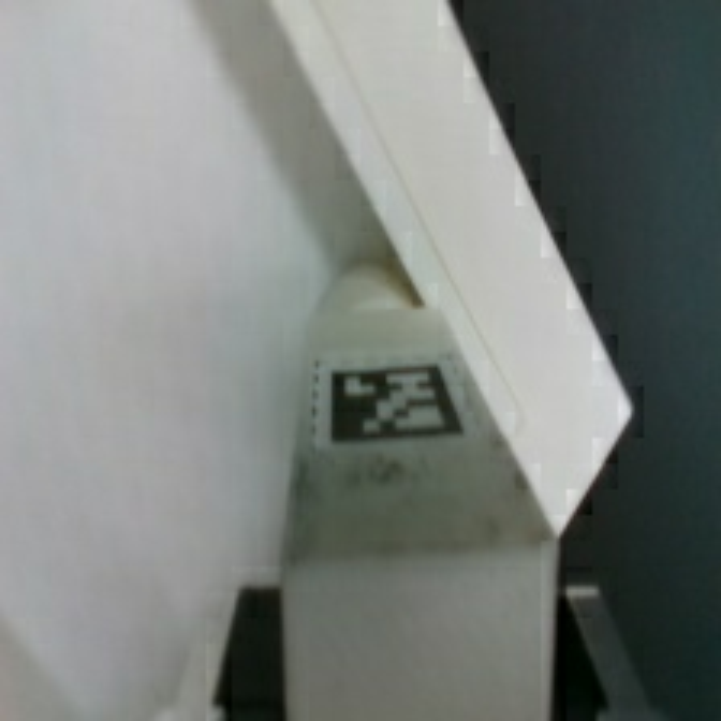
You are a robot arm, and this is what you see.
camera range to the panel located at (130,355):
5 in
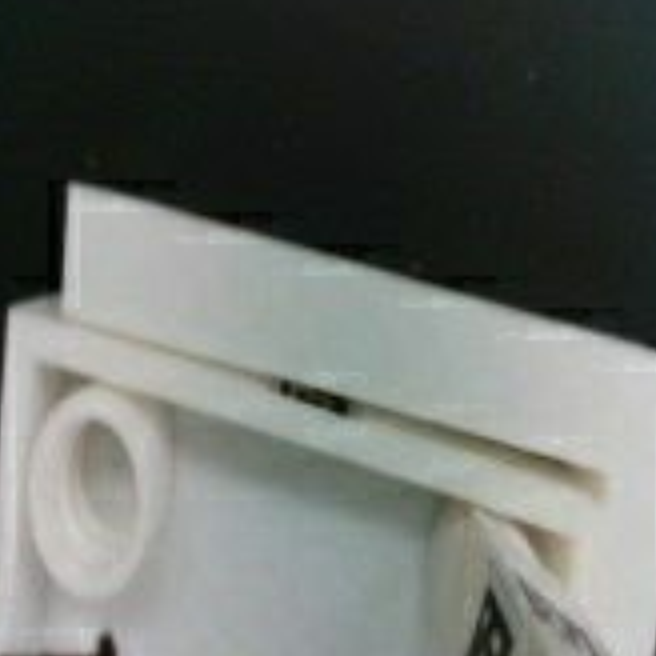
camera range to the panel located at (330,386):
7 in
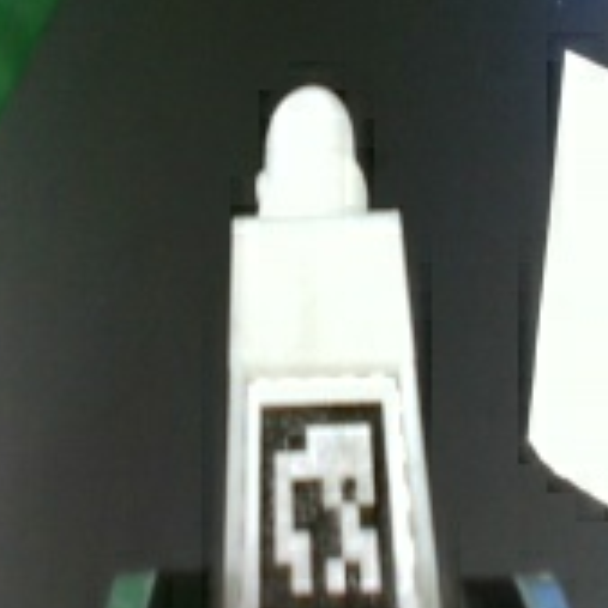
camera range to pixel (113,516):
8 in
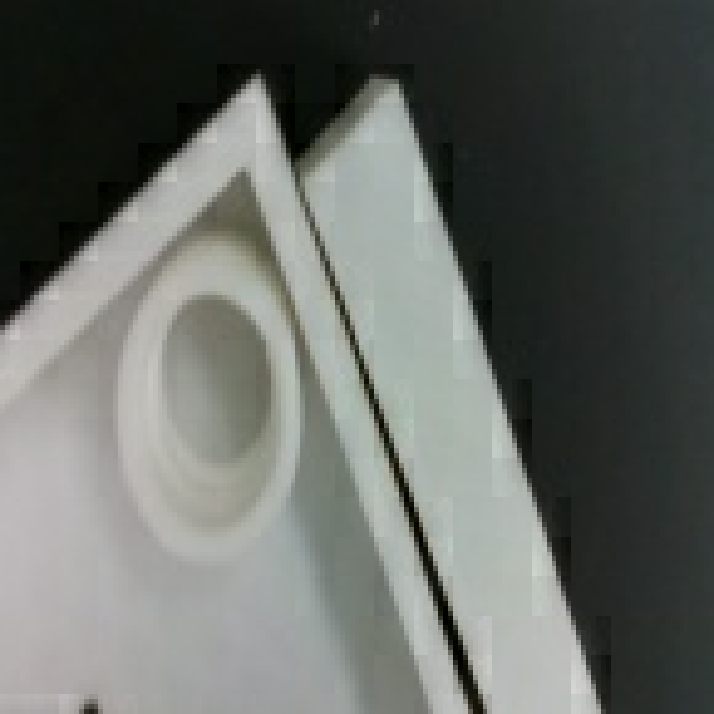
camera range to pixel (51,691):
7 in
